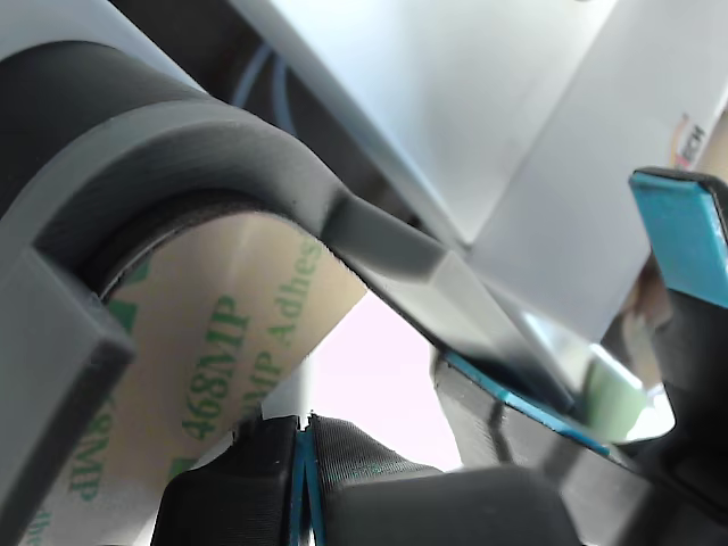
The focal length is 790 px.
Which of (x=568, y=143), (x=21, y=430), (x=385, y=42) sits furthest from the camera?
(x=568, y=143)

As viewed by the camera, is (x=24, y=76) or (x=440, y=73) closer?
(x=24, y=76)

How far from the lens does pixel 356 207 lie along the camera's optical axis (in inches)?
4.93

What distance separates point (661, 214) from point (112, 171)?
0.386 feet

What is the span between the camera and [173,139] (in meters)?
0.096

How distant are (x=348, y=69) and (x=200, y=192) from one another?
15.9 centimetres

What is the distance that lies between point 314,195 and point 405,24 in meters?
0.160

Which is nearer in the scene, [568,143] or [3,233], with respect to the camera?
[3,233]

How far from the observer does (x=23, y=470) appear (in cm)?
7.3

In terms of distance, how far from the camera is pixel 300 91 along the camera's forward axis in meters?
0.261

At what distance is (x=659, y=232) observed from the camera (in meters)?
0.165

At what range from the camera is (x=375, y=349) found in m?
0.142

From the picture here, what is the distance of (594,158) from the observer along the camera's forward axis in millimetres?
331

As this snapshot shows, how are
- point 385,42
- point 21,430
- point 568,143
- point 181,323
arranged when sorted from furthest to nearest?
point 568,143
point 385,42
point 181,323
point 21,430

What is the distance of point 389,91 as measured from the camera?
0.878 ft

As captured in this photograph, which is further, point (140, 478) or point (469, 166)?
point (469, 166)

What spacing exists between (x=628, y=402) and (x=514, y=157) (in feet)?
0.663

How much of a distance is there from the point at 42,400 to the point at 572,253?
27.6 cm

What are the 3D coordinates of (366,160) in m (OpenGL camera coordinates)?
(-0.004, 0.050, -0.299)

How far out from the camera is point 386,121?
273mm

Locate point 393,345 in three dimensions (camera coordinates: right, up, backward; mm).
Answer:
(3, -10, -145)

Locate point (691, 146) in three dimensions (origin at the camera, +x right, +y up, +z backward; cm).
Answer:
(13.6, 6.3, -31.0)
